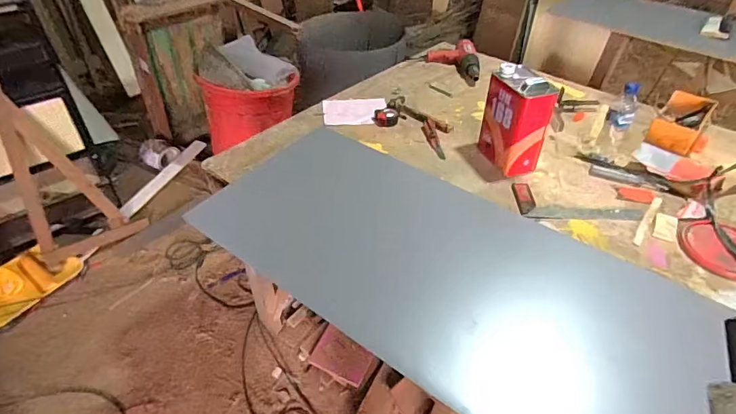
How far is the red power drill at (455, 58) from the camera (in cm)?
174.5
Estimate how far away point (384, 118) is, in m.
1.450
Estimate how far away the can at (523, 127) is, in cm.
122.5
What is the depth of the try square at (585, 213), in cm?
116.4
